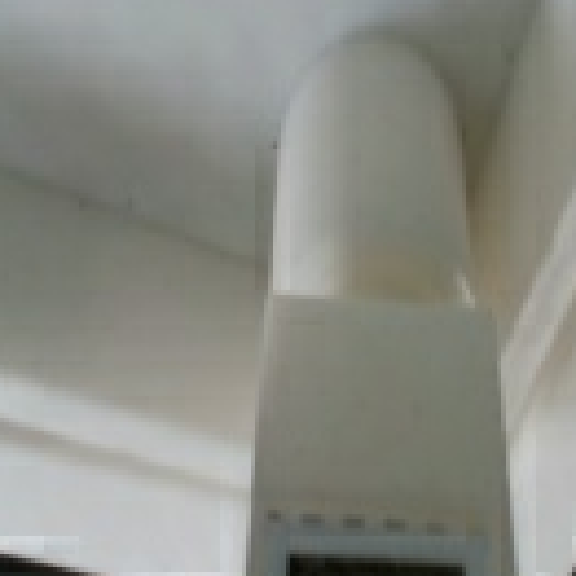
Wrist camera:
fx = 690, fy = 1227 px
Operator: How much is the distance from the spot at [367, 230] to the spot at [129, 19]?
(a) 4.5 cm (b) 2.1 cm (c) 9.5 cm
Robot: (a)
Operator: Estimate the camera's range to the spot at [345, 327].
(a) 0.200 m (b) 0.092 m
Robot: (b)
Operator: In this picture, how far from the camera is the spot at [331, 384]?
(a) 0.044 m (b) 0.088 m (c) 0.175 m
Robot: (b)
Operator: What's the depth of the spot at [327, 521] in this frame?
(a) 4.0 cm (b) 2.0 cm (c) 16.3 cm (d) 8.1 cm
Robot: (d)
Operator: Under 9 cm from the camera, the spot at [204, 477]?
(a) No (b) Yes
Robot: (a)
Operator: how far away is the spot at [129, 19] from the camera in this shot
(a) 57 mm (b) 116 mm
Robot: (b)
